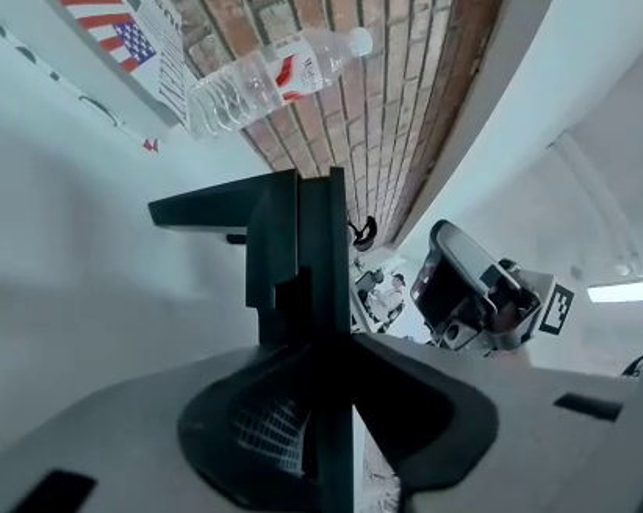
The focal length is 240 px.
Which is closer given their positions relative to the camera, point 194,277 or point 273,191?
point 273,191

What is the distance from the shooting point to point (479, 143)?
694 mm

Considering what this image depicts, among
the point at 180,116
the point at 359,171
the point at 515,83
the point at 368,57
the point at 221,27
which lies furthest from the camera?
the point at 359,171

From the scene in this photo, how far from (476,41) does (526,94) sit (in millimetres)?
247

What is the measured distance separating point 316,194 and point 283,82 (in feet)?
0.550

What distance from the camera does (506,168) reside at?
1.063 meters

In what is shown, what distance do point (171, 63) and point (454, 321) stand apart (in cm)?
36.9

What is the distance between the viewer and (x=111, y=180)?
0.099m

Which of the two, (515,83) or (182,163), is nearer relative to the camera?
(182,163)

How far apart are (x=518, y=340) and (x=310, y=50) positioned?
0.353 metres

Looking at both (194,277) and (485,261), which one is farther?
(485,261)

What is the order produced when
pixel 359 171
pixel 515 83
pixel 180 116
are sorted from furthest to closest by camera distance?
1. pixel 359 171
2. pixel 515 83
3. pixel 180 116

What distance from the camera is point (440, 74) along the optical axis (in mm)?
495

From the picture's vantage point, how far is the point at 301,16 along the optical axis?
10.22 inches

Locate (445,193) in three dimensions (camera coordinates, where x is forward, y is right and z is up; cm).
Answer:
(113.9, 66.2, 32.5)

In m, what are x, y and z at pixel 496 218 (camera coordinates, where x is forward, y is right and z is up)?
(1.541, 1.341, 0.256)

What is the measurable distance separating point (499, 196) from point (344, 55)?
183.0 centimetres

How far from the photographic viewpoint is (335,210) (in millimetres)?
107

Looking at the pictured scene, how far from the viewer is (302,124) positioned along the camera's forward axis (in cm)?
50.9

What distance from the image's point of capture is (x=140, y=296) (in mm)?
101

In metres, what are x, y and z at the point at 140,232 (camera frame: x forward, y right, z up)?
(0.113, -0.101, 0.011)

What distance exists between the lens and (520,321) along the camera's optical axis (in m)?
0.189

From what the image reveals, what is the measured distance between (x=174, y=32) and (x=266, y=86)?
125 mm
